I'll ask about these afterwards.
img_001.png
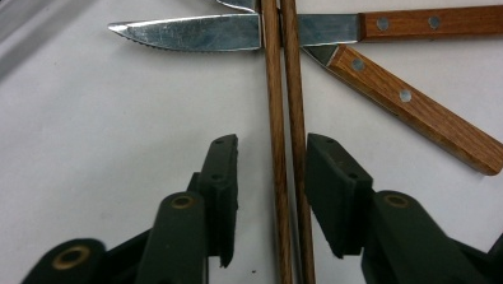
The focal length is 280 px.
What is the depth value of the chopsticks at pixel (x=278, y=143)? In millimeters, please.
121 mm
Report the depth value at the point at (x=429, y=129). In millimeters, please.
128 mm
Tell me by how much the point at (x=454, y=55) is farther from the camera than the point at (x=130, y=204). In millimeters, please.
27 mm
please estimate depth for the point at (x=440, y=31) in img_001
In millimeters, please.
130 mm
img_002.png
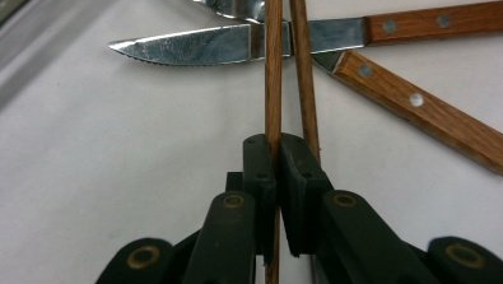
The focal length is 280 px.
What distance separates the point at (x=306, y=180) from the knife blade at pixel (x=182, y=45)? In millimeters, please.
77 mm
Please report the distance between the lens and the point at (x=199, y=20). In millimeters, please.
124 mm
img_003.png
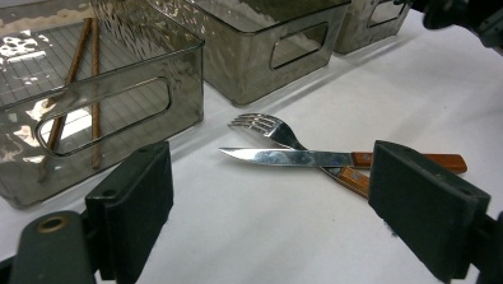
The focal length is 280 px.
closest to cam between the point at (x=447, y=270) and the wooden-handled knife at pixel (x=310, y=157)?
the point at (x=447, y=270)
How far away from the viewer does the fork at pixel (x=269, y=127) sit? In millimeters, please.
230 mm
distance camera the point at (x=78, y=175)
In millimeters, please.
186 mm
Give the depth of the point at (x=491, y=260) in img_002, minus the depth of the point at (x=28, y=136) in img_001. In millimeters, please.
-61 mm
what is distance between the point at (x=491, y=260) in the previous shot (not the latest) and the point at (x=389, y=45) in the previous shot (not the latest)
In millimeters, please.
106 mm
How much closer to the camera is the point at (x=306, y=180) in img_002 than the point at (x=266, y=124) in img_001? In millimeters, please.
55 mm
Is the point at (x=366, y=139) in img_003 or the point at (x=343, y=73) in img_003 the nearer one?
the point at (x=366, y=139) in img_003
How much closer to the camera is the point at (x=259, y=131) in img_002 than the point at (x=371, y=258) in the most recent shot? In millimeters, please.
54 mm
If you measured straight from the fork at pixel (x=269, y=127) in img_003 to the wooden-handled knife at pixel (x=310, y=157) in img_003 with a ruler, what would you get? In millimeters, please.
41 mm
